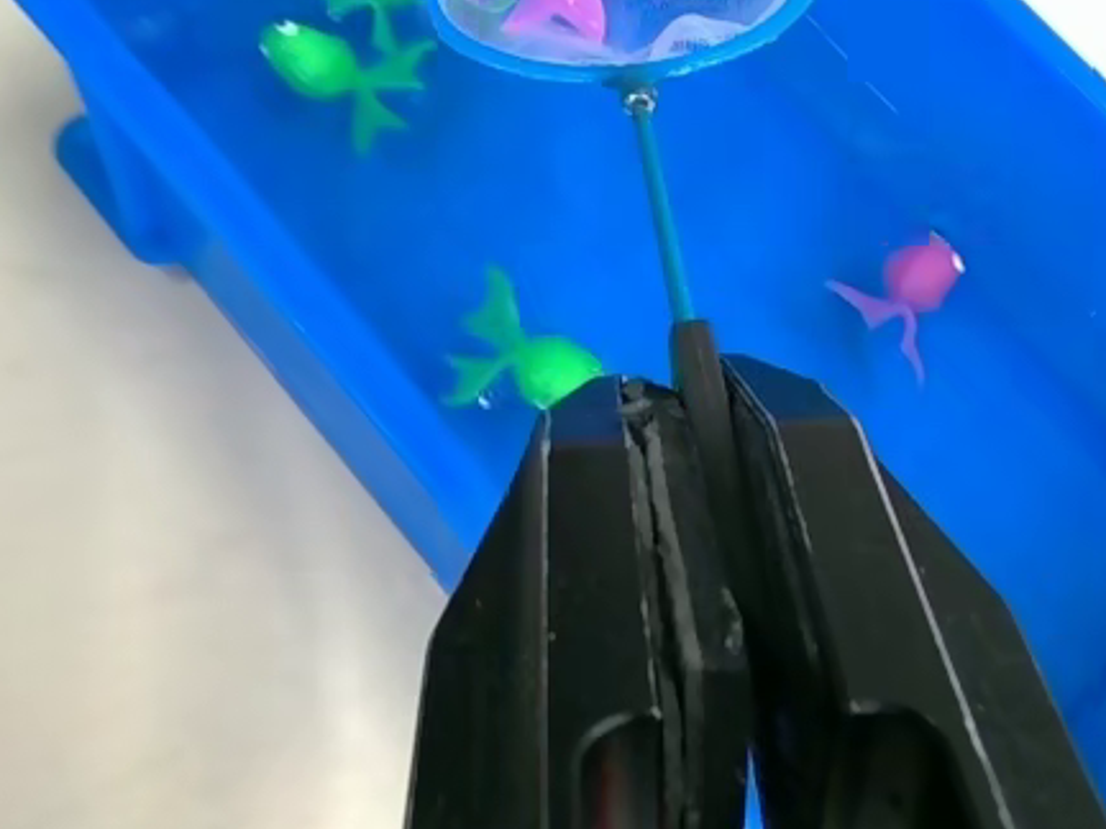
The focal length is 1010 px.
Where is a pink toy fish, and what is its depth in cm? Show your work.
Position in the image: (922, 272)
Edge pixels: (882, 324), (953, 253)
Size in the image = sqrt((953 - 882)**2 + (324 - 253)**2) = 100 px
Physical size ~ 2.6 cm
Distance = focal length * physical size / size in the image = 1010 * 2.6 / 100 = 26.3 cm
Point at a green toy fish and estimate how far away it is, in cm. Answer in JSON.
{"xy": [546, 367], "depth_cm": 22.4}
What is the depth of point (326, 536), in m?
0.222
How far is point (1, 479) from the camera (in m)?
0.210
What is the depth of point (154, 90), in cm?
17.4
